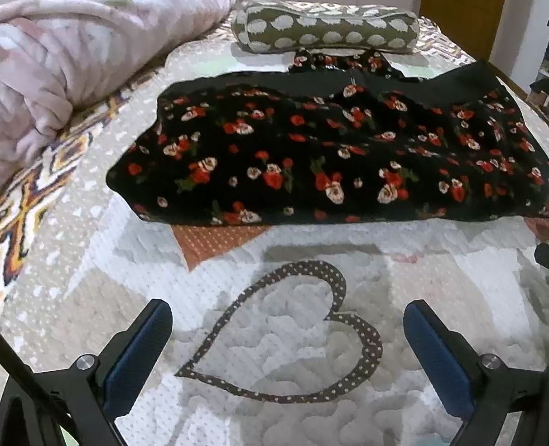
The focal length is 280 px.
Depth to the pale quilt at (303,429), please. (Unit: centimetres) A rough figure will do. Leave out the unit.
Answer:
13
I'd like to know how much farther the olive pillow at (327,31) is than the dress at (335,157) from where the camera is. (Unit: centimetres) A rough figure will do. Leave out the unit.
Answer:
27
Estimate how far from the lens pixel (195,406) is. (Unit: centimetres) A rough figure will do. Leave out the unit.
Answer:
14
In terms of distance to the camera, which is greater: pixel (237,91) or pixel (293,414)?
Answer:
pixel (237,91)
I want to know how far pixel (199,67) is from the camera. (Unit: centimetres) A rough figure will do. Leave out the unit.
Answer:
48
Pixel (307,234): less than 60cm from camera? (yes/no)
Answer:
yes
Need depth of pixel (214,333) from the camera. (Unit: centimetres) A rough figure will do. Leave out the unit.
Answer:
18
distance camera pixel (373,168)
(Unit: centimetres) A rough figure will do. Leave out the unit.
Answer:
20
